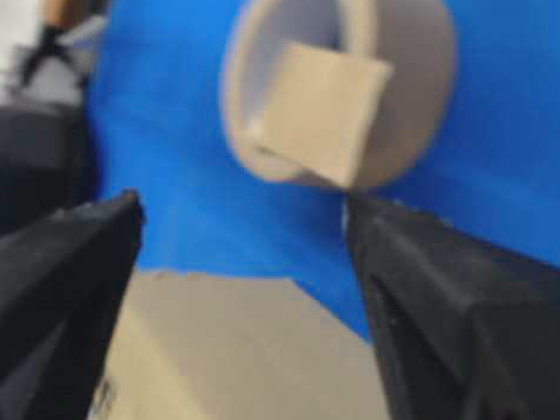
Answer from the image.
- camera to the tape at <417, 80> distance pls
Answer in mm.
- 304mm
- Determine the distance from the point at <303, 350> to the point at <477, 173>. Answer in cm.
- 9.6cm
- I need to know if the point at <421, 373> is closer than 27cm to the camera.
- Yes
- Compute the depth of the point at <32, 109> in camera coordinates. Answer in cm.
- 62.6cm
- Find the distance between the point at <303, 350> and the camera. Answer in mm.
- 298mm
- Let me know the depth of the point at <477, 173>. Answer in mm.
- 296mm
